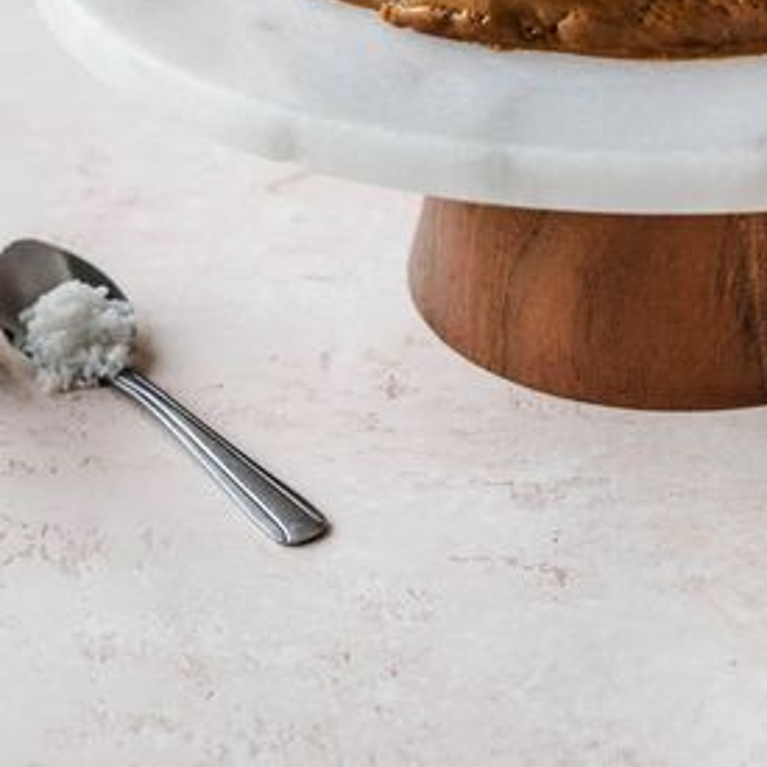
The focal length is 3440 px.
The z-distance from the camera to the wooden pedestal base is eighty-two centimetres.
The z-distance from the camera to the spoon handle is seventy-nine centimetres.
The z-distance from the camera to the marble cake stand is seventy-three centimetres.
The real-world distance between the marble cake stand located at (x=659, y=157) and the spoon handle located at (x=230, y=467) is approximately fourteen centimetres.
